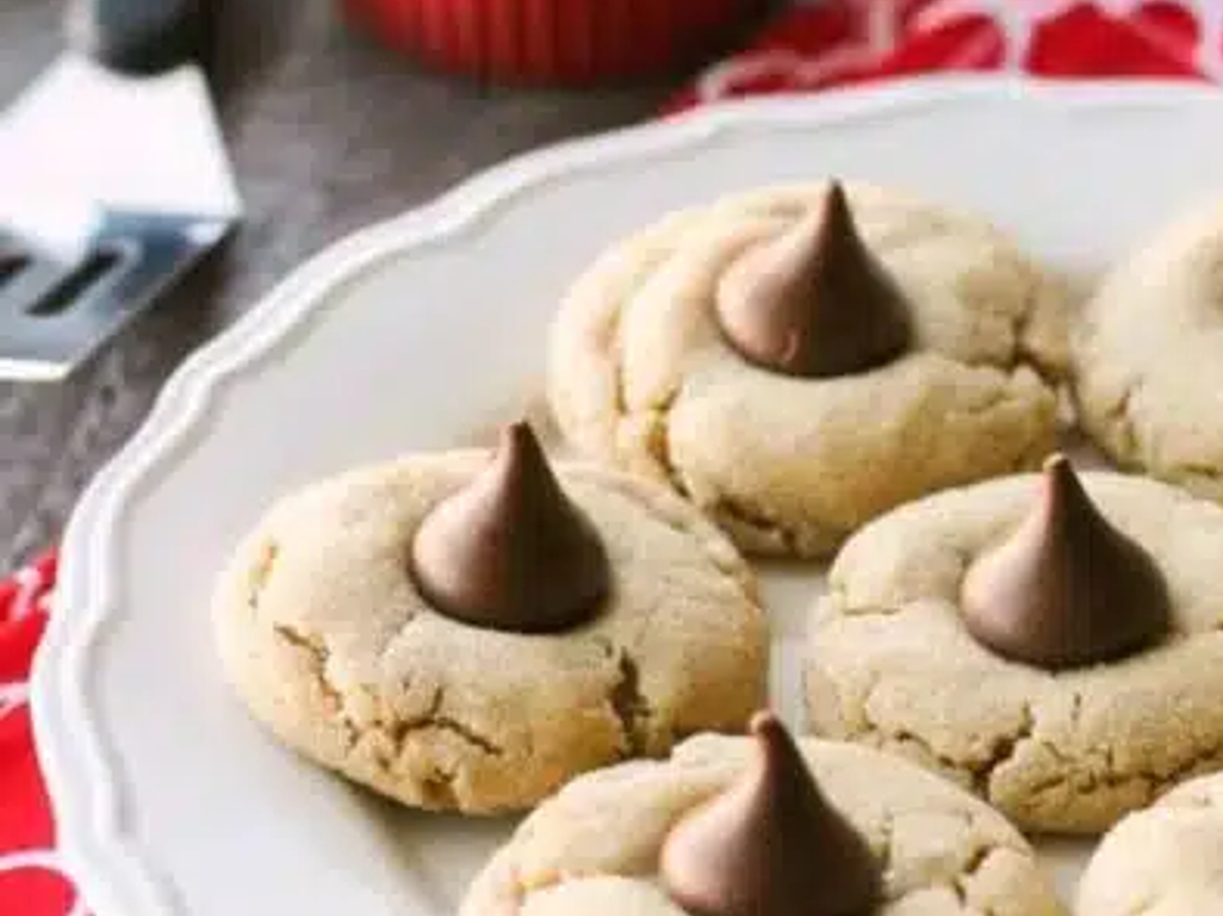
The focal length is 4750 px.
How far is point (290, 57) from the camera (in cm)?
68.2
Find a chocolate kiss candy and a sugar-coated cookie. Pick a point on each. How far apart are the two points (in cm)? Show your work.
Chocolate kiss candy: at (771, 852), depth: about 48.0 cm
Sugar-coated cookie: at (488, 625), depth: about 52.1 cm
Gap across the image: about 3.7 cm
Depth gap = 52.1 - 48.0 = 4.1 cm
Total distance = sqrt(gap across the image^2 + depth gap^2) = sqrt(3.7^2 + 4.1^2) = 5.5 cm
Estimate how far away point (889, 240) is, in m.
0.581
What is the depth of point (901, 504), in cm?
55.2
